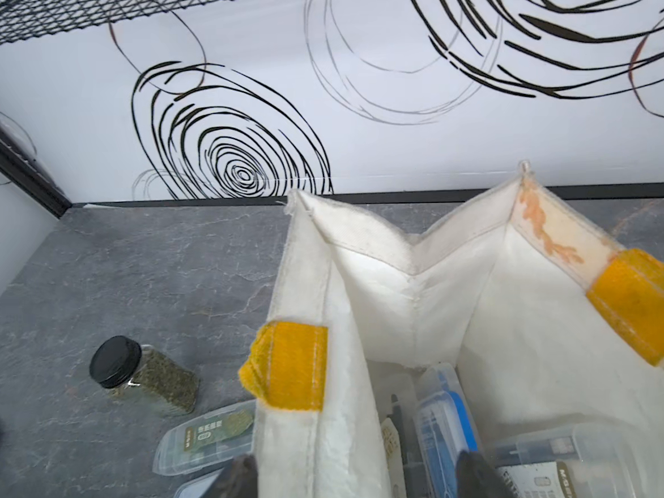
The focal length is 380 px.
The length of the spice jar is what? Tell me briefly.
close to 10.9 centimeters
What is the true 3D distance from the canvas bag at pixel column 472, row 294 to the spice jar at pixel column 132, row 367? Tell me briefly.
The distance is about 30.1 centimeters.
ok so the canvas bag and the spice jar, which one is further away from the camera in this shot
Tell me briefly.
The spice jar is deeper.
